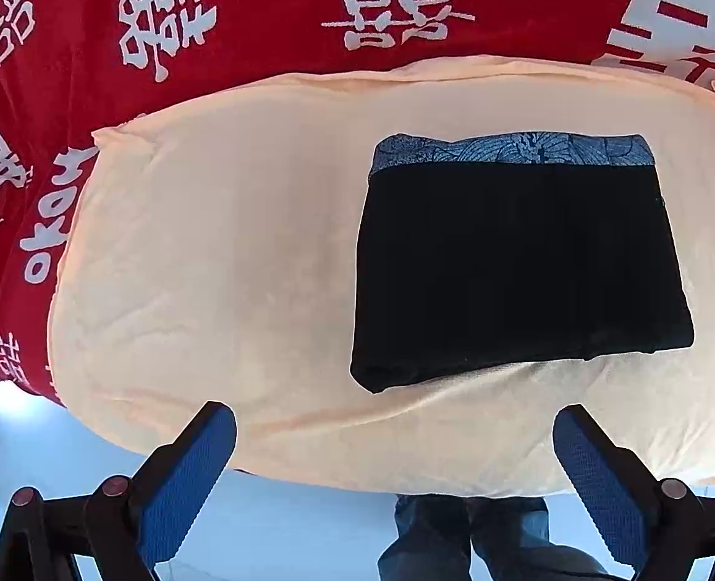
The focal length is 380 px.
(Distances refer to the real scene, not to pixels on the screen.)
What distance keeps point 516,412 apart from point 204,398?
316mm

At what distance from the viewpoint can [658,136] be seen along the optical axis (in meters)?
0.325

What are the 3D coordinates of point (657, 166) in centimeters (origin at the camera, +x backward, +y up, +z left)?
(-31.5, 14.4, -33.8)

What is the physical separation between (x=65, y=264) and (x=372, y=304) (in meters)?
0.516

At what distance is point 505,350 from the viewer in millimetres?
251

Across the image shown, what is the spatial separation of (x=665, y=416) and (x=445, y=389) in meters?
0.229

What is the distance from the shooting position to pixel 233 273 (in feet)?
1.342

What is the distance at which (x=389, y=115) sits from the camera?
431mm

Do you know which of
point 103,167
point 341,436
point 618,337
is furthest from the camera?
point 103,167

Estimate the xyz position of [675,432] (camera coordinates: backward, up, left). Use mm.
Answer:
(-258, -143, -311)

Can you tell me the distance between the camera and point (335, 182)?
42.0 centimetres

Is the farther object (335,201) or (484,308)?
(335,201)

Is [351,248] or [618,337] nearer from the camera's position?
[618,337]

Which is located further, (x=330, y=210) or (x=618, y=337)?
(x=330, y=210)

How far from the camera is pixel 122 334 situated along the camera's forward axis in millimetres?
419

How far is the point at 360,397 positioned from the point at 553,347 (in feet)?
0.590

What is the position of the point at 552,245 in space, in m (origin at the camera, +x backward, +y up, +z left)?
(-0.257, 0.034, -0.145)

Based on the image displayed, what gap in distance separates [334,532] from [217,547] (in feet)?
1.252

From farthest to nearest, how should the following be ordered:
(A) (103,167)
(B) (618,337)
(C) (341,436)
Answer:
(A) (103,167) > (C) (341,436) > (B) (618,337)

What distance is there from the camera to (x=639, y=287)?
228 millimetres

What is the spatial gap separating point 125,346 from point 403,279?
364 mm

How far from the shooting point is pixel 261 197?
43.2 cm

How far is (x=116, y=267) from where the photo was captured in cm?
44.9
